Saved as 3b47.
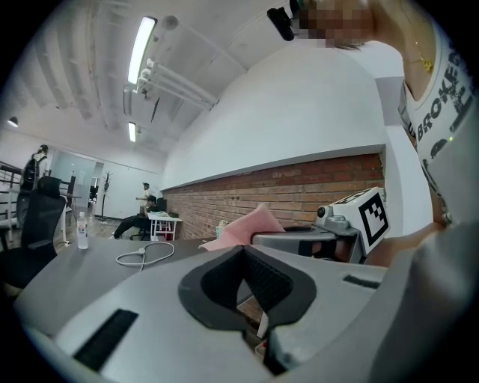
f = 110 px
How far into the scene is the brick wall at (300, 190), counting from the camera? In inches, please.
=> 28.3 in
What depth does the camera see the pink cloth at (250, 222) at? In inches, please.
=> 5.7 in
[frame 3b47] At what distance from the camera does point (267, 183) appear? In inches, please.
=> 35.8 in
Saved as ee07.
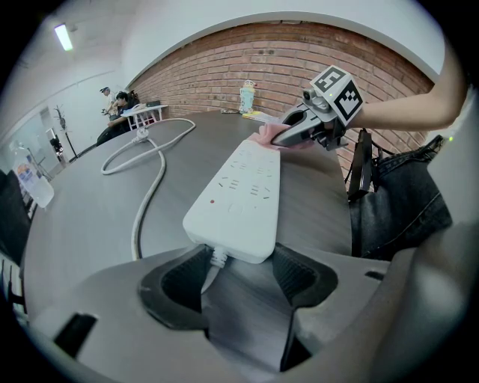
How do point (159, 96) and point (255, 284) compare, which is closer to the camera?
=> Point (255, 284)
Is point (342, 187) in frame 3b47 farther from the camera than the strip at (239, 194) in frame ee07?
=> Yes
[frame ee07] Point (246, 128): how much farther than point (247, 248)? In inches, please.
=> 13.2 in
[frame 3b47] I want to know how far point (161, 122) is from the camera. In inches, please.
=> 103.9 in
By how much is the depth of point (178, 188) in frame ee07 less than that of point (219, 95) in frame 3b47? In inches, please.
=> 63.9 in
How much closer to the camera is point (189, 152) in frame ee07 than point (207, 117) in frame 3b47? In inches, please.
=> 65.2 in
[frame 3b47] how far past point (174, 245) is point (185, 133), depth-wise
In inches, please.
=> 83.2 in
